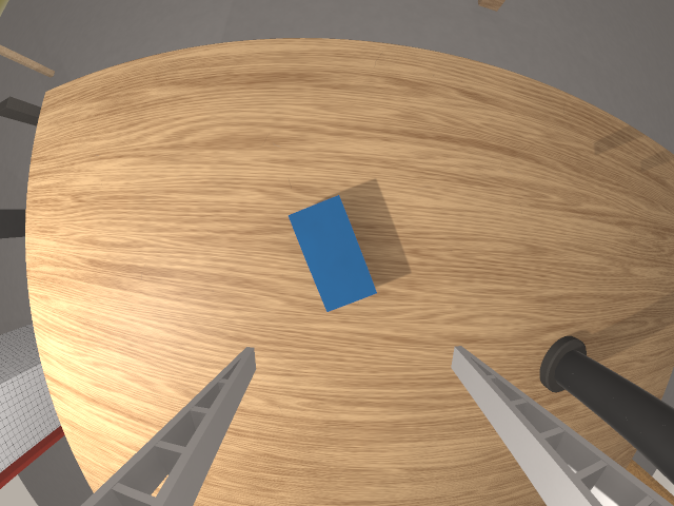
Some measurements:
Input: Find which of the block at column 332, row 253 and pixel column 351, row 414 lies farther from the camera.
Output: pixel column 351, row 414
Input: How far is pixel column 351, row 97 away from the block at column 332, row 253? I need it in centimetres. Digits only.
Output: 19
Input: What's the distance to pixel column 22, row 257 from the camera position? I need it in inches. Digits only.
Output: 46
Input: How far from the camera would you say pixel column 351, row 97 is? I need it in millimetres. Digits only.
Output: 315
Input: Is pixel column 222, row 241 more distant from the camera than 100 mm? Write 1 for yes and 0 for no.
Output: 1
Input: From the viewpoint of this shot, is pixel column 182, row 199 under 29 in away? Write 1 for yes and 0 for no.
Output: 1
